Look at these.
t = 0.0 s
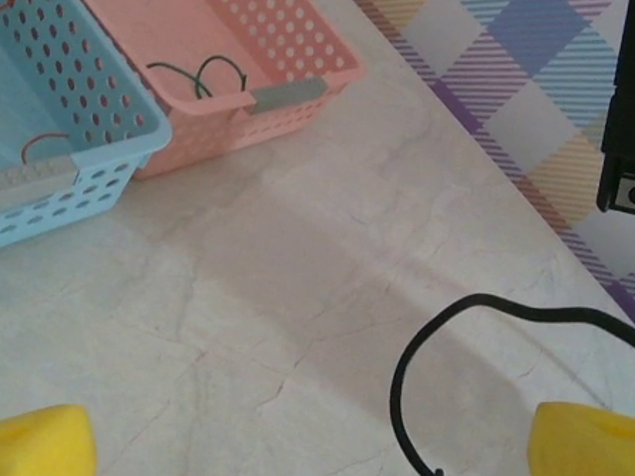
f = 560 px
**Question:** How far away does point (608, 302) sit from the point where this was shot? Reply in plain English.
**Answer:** I'd say 0.638 m.

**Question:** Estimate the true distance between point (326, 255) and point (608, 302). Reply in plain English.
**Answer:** approx 0.384 m

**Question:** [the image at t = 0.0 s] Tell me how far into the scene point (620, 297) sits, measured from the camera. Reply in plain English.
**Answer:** Point (620, 297) sits about 0.717 m away.

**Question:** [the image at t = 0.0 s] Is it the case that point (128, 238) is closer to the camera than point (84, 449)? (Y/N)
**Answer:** N

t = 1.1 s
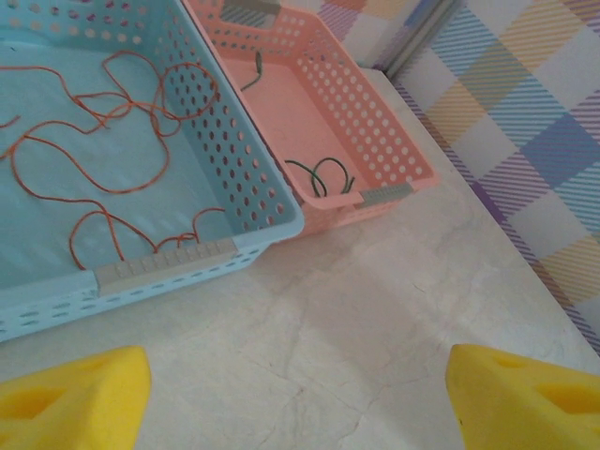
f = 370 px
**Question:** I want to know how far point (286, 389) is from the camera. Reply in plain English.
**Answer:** Close to 0.280 m.

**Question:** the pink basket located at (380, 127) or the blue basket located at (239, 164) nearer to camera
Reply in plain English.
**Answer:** The blue basket.

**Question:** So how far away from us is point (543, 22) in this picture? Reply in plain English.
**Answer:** Somewhere near 0.580 m.

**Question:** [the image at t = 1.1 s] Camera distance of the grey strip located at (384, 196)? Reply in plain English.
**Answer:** Around 0.339 m.

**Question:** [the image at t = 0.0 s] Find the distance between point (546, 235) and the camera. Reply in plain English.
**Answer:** Looks like 0.649 m.

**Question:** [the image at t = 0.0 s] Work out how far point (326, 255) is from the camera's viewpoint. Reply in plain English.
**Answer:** 0.438 m.

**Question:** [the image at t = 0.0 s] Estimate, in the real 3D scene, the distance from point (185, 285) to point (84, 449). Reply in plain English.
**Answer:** About 0.268 m.

